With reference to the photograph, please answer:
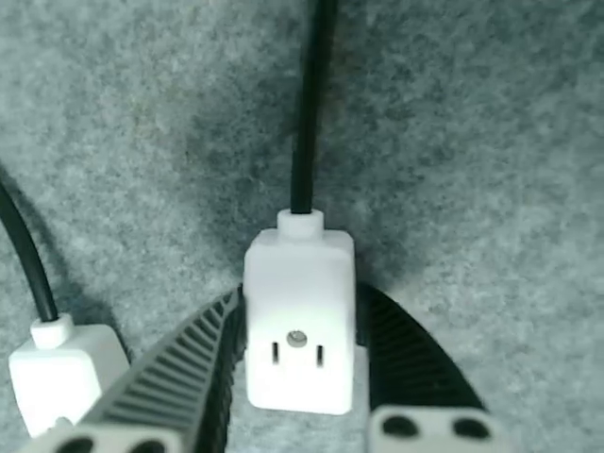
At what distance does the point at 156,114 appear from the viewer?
0.143 meters

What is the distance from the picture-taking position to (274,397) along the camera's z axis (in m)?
0.125

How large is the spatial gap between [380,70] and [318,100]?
2.0 centimetres

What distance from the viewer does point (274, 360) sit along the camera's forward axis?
0.122 m

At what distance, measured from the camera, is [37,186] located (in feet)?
0.507

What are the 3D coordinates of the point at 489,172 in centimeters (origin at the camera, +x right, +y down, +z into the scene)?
(6.0, -1.6, 13.1)

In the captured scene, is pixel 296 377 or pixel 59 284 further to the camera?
pixel 59 284

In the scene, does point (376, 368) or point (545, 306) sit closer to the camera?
point (376, 368)

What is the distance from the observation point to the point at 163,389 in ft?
0.283

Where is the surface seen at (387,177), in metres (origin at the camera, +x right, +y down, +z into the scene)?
(0.029, -0.014, 0.134)

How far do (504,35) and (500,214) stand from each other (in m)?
0.052

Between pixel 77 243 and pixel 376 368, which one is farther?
pixel 77 243

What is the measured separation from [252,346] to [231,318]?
1.5 cm

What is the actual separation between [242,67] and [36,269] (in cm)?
10.3

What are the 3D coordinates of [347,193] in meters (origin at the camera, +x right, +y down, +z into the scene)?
(0.017, -0.009, 0.136)

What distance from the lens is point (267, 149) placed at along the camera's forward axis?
0.470 feet

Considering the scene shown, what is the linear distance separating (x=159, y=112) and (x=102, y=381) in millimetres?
98

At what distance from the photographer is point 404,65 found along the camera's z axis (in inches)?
4.83

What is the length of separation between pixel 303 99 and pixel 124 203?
0.076m

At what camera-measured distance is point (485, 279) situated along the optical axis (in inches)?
5.63

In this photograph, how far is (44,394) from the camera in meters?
0.153
